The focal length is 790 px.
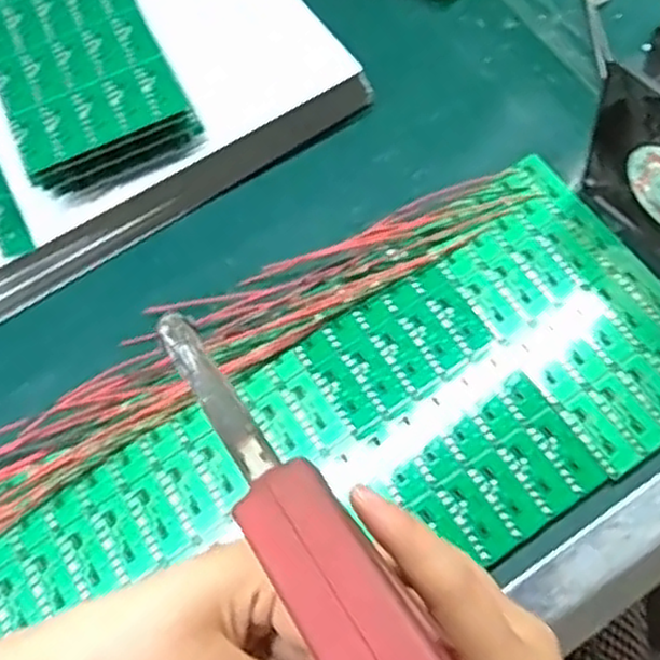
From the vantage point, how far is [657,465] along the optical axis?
16.17 inches

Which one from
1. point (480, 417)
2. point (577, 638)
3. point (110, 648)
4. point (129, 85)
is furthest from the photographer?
point (129, 85)

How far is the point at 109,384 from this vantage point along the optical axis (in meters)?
0.468

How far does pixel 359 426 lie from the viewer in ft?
1.464

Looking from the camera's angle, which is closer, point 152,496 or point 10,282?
point 152,496

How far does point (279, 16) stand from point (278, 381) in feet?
1.088

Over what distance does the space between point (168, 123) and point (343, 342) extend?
0.167 metres

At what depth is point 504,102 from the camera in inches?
20.83

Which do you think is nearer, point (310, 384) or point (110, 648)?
point (110, 648)

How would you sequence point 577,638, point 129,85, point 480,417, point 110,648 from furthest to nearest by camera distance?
1. point 129,85
2. point 480,417
3. point 577,638
4. point 110,648

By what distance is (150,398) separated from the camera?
0.464 m

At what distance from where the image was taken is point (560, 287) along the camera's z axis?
0.463m

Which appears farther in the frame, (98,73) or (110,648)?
(98,73)

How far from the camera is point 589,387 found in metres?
0.435

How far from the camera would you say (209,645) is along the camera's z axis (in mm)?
287

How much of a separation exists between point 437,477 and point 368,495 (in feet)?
0.646

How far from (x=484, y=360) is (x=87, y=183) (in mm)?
262

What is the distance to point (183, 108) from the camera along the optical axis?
47.1cm

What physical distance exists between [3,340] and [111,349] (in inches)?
2.77

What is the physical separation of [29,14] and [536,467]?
424 mm

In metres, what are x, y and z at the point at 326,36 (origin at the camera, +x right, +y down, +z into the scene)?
(-0.003, -0.244, 0.643)

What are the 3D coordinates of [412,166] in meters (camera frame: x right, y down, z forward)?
(0.055, -0.109, 0.516)

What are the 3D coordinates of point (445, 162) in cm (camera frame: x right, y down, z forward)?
(7.7, -11.1, 51.3)
